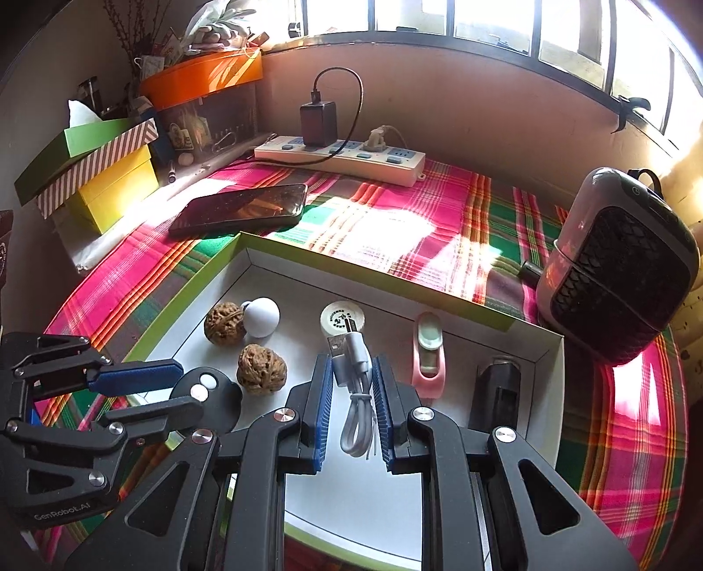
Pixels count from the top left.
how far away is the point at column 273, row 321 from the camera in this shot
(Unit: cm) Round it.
17 cm
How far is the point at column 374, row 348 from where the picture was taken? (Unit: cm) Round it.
17 cm
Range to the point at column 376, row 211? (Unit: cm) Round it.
27 cm
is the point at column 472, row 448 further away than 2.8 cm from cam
Yep
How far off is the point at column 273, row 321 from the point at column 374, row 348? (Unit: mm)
66 mm
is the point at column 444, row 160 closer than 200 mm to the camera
Nope
